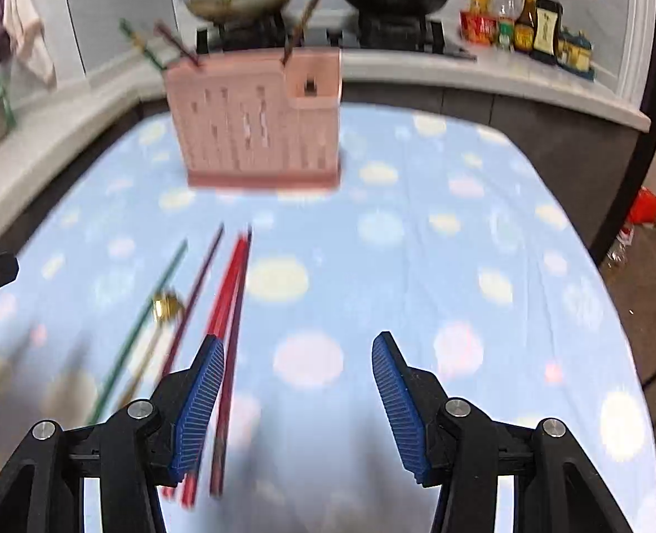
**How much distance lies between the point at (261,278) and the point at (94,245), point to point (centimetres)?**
20.3

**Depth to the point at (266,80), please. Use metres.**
0.283

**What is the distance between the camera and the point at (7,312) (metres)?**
0.246

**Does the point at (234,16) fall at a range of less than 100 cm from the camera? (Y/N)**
Y

